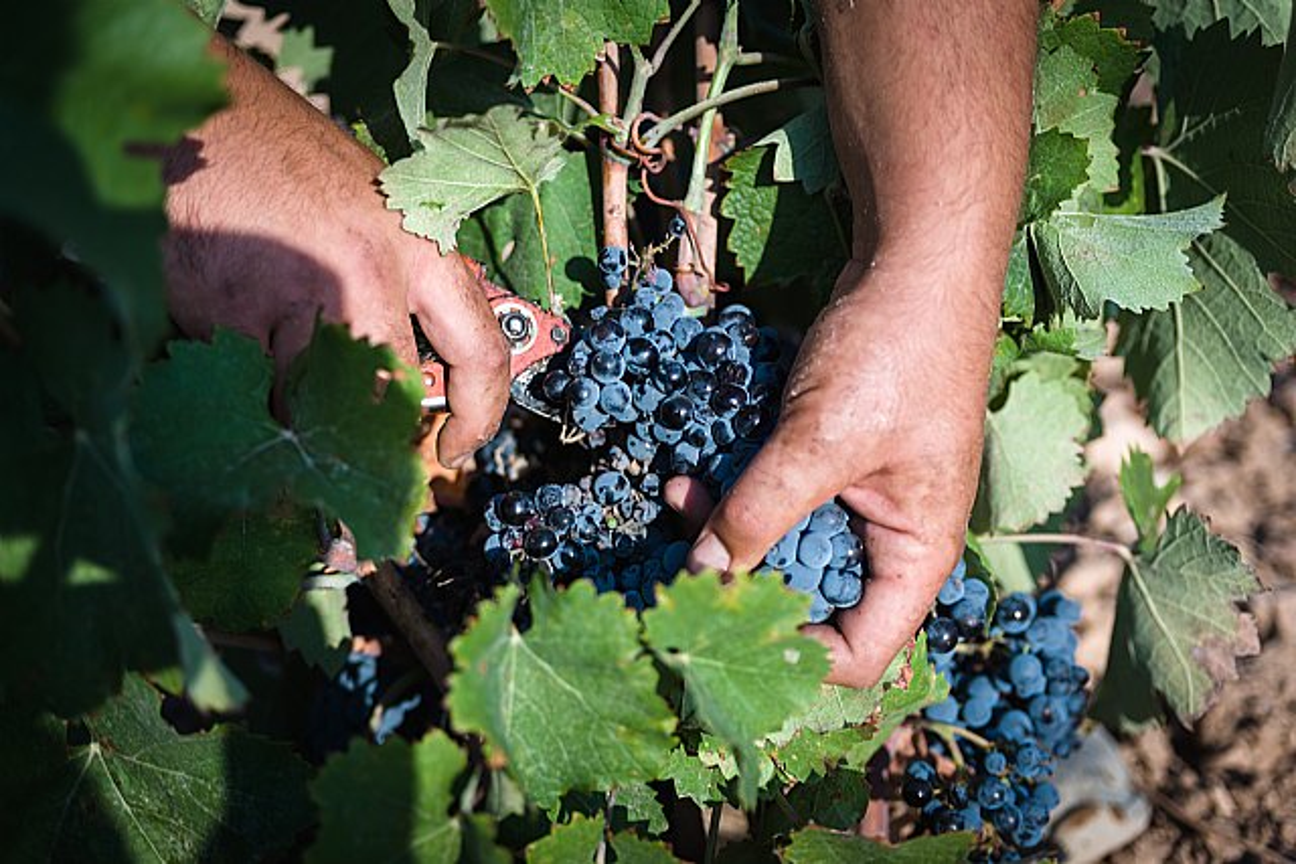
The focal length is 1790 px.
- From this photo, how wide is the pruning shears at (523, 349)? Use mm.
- Around 58 millimeters across.
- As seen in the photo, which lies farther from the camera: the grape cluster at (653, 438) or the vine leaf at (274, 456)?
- My answer is the grape cluster.
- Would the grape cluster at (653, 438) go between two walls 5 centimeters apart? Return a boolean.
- False
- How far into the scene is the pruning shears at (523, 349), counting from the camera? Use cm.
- That's 66.0 centimeters.
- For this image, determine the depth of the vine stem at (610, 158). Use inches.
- 26.6 inches or so.
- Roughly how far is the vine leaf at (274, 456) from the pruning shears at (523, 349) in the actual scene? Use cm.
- That's roughly 14.4 centimeters.
